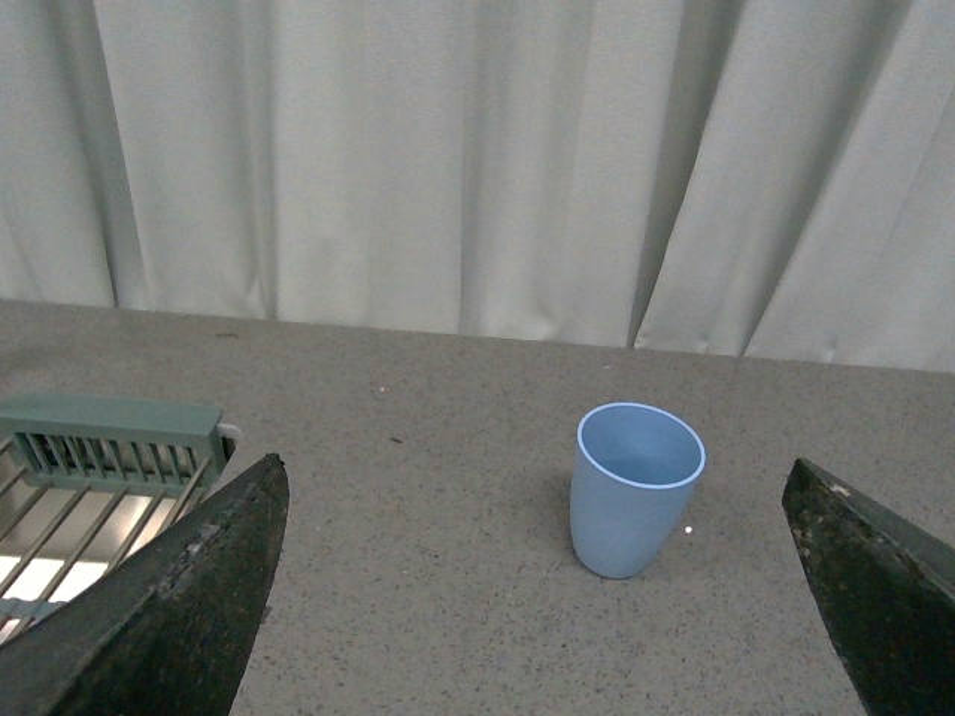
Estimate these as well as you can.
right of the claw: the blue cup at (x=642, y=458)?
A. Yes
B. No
A
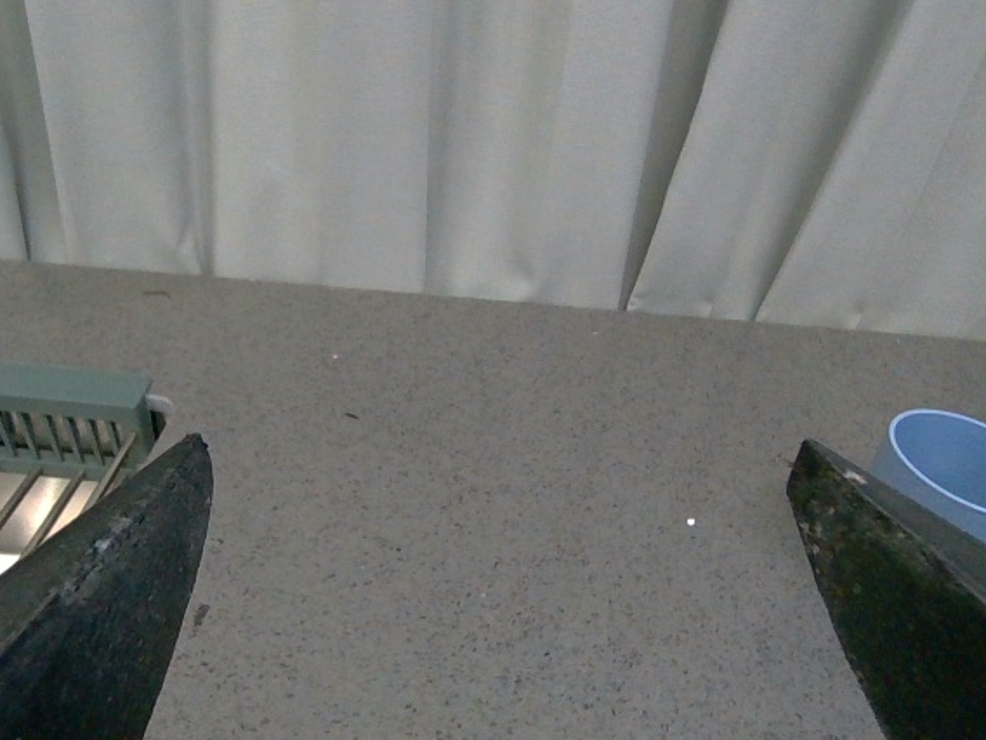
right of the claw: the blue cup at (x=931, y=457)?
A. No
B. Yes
B
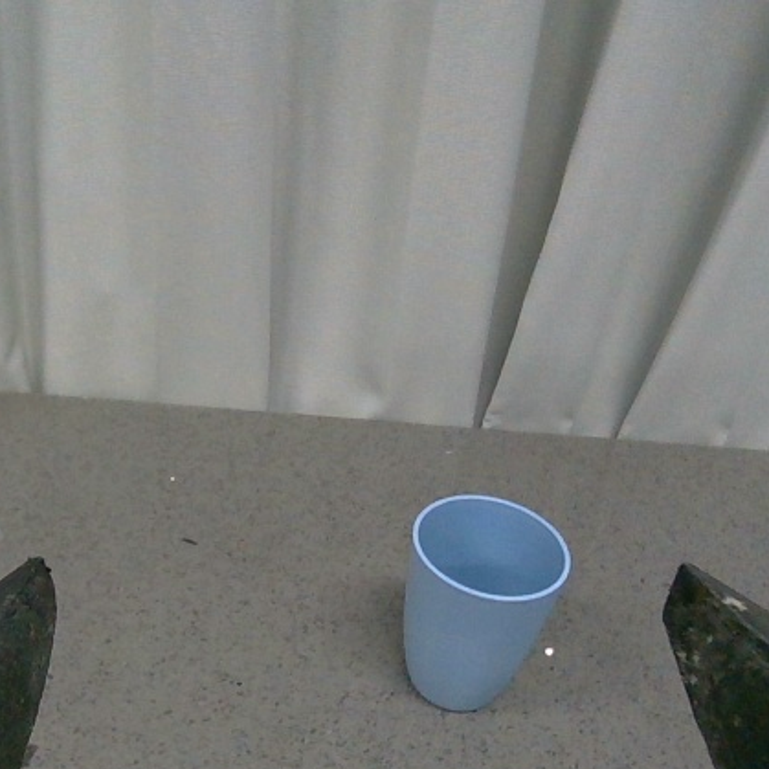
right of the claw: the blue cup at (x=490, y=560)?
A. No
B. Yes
B
